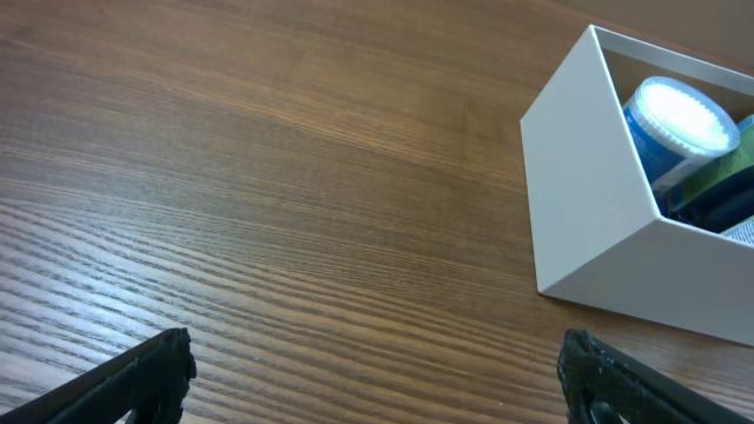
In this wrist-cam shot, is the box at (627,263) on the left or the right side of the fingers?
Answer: Right.
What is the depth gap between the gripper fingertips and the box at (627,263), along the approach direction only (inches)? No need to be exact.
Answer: 4 inches.
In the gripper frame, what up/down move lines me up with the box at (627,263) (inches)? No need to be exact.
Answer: Down by 2 inches.
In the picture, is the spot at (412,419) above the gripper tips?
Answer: No.
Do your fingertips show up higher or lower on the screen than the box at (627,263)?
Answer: Lower.
